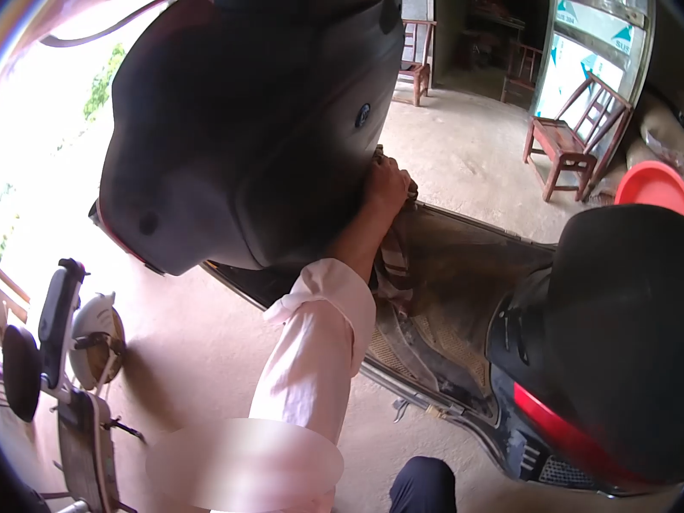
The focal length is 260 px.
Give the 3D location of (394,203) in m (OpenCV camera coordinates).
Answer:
(0.085, -0.087, 0.417)

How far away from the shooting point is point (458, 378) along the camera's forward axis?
0.446m

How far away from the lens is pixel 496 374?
40.3 centimetres

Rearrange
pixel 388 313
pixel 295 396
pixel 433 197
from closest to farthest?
pixel 295 396
pixel 388 313
pixel 433 197

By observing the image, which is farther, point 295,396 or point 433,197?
point 433,197

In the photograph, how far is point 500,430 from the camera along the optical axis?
35.8 cm

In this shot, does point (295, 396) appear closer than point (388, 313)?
Yes

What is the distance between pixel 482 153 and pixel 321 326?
1.440 metres

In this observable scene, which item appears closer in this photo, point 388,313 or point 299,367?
point 299,367

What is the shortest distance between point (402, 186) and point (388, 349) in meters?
0.329

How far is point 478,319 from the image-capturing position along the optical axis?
48.7cm

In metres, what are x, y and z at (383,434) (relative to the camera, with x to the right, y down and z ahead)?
(0.112, 0.513, 0.627)

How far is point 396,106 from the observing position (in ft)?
5.288

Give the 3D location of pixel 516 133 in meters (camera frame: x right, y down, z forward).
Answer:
(1.157, -0.836, 1.343)

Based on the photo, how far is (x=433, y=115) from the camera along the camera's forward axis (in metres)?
1.517

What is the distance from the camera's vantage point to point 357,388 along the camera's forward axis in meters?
0.718

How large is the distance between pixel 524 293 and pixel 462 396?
0.765 ft

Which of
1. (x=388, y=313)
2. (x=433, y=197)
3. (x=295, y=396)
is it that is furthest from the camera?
(x=433, y=197)

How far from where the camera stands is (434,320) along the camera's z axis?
518 mm

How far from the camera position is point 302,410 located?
181 mm

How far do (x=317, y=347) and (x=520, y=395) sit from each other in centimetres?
37.6

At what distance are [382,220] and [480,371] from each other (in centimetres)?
35.5

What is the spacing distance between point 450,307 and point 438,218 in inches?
9.18
